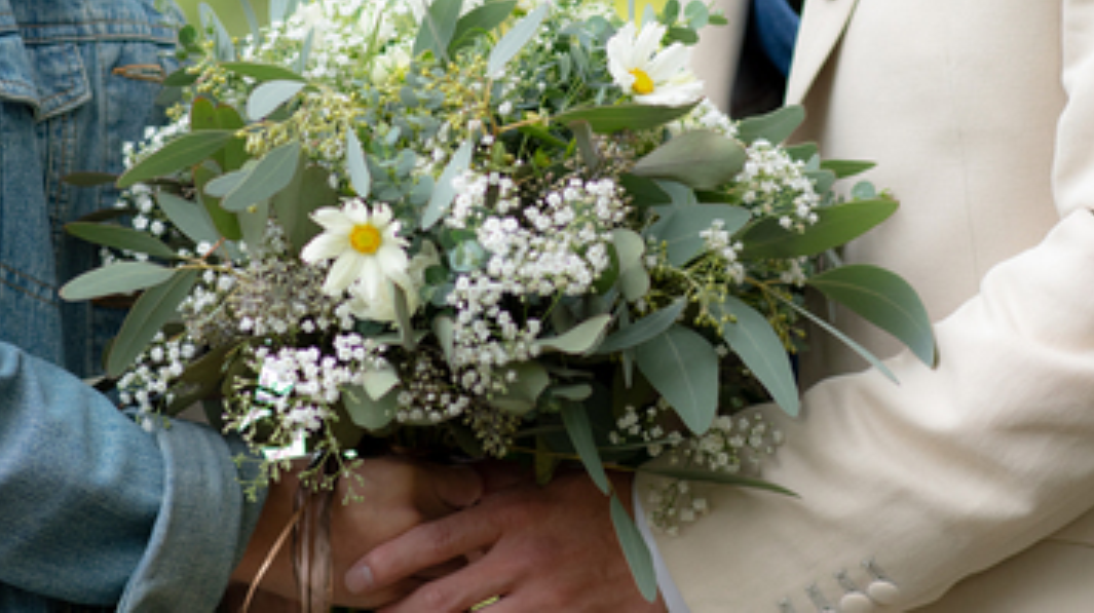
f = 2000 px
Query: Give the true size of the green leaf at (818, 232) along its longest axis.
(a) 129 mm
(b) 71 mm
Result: (b) 71 mm
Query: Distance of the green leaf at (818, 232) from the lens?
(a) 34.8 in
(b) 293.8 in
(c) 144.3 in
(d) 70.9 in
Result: (a) 34.8 in
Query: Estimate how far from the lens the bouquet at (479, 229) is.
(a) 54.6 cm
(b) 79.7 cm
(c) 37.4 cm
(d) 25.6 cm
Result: (b) 79.7 cm
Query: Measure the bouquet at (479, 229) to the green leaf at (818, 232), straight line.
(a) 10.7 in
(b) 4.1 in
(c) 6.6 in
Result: (c) 6.6 in
